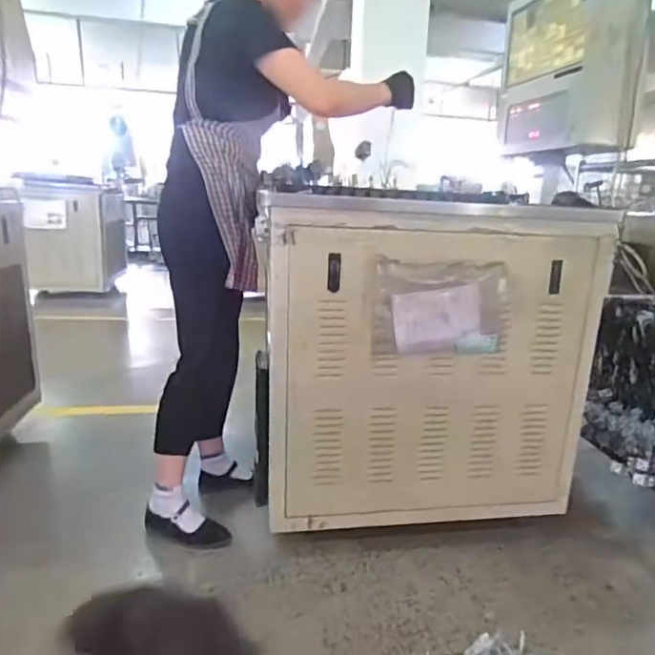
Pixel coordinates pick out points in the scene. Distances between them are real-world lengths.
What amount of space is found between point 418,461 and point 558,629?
1.559ft

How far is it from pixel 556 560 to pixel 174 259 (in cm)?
124.3

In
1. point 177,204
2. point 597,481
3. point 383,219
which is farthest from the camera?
point 597,481

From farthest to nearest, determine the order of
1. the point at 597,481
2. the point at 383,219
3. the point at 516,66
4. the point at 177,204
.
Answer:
the point at 516,66 > the point at 597,481 > the point at 177,204 > the point at 383,219

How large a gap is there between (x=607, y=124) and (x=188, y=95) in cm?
111.7

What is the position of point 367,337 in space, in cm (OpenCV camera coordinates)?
(9.6, 2.4, 124.8)

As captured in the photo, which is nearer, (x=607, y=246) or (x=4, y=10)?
(x=607, y=246)

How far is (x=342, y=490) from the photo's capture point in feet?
4.303

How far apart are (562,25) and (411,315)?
1001 millimetres

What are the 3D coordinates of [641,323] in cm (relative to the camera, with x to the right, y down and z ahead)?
(91.5, -1.0, 150.1)

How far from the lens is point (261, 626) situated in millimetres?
1164

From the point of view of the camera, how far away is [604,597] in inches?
45.43

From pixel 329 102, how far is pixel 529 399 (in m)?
0.841

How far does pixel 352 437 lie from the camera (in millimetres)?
1300

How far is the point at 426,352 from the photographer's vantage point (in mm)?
1251

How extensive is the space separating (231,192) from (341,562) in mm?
989

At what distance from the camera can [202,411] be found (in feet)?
4.767

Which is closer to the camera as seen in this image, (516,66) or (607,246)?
(607,246)

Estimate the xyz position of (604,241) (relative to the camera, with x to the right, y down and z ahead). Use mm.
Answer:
(665, -204, 1245)

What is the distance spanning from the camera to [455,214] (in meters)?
1.211

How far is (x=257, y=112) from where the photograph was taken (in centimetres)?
140.3

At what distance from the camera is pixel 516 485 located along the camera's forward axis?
4.293ft
